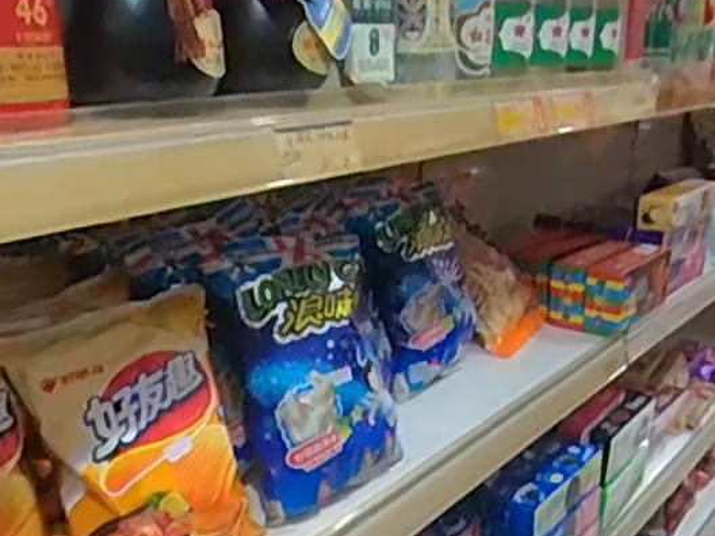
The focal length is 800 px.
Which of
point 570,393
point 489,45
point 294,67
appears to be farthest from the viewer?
point 570,393

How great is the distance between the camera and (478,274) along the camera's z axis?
1.048m

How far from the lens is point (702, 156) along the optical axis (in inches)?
80.73

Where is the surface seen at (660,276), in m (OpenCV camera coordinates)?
(0.457, 0.013, 1.200)

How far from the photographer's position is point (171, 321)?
0.612m

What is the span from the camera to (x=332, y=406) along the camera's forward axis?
2.186 ft

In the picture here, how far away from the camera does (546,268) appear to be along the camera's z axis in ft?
3.699

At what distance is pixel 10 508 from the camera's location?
0.542 m

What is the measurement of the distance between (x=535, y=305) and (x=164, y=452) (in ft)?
2.209

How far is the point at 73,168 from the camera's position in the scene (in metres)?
0.463

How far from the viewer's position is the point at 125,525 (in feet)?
1.825

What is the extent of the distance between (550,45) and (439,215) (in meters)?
0.235

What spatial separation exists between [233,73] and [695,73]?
80.5cm

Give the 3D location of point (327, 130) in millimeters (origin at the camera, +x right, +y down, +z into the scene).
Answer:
(-21, -93, 546)

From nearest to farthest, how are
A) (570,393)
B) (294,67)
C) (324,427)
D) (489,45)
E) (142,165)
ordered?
1. (142,165)
2. (294,67)
3. (324,427)
4. (489,45)
5. (570,393)

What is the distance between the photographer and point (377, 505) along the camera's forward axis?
0.710m

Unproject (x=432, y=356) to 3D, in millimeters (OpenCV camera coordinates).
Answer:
(87, 102, 919)

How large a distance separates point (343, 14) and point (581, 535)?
857mm

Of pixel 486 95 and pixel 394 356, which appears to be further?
pixel 394 356

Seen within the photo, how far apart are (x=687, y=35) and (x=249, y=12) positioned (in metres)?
0.953

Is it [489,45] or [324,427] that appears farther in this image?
[489,45]

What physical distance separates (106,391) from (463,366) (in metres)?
0.497

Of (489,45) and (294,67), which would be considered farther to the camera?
(489,45)
